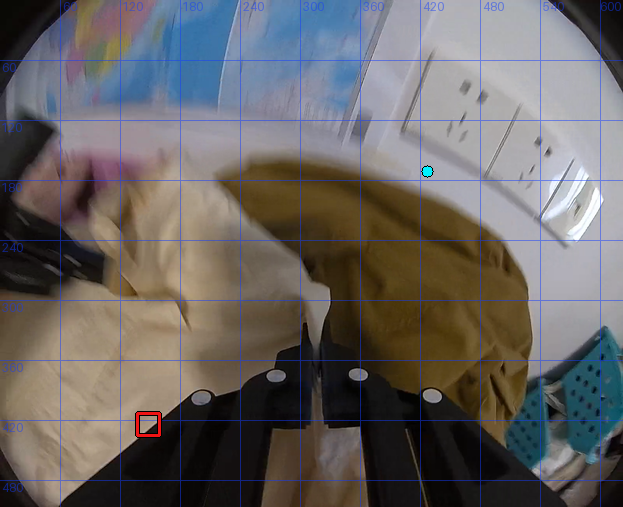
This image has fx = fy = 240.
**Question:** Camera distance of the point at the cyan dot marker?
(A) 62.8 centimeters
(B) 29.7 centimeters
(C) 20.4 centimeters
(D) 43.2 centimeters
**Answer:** (C) 20.4 centimeters

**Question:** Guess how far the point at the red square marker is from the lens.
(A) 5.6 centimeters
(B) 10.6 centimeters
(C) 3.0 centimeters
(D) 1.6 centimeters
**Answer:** (B) 10.6 centimeters

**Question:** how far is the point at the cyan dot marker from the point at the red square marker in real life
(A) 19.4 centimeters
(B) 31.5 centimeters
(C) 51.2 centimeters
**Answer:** (B) 31.5 centimeters

